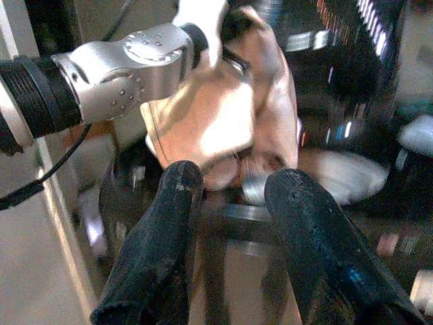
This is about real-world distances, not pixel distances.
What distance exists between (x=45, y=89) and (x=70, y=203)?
12.38 inches

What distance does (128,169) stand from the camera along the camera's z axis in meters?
0.444

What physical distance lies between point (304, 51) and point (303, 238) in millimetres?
539

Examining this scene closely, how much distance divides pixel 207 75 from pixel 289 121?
0.449ft

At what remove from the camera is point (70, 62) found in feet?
0.665

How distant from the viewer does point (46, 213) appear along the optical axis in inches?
16.77

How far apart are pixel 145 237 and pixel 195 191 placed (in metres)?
0.027

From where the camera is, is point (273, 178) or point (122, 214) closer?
point (273, 178)

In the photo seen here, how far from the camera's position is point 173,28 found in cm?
24.5

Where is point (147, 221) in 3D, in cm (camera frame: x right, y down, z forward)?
(-1.7, 1.6, 6.9)

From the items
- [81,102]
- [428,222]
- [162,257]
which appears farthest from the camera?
[428,222]

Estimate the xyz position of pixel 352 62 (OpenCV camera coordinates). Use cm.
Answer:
(25.8, -18.4, 51.8)

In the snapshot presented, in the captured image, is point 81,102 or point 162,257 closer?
point 162,257

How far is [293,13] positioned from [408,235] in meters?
0.425

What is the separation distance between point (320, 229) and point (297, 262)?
0.038ft

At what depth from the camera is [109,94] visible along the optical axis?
0.689 ft

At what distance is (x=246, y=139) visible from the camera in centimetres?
30.5

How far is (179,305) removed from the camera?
0.200 feet

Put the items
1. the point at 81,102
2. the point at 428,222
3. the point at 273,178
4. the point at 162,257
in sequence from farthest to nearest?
the point at 428,222 > the point at 81,102 > the point at 273,178 > the point at 162,257

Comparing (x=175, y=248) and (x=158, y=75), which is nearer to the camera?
(x=175, y=248)

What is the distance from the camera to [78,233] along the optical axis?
18.27 inches

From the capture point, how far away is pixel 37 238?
0.412 meters

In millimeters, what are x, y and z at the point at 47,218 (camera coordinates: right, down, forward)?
(-266, 94, 427)
